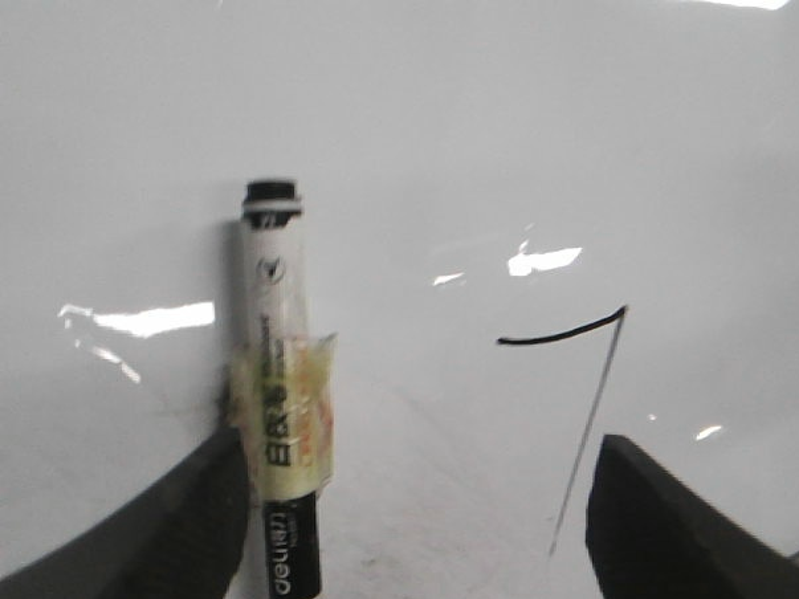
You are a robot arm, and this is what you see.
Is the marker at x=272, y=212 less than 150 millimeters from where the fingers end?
Yes
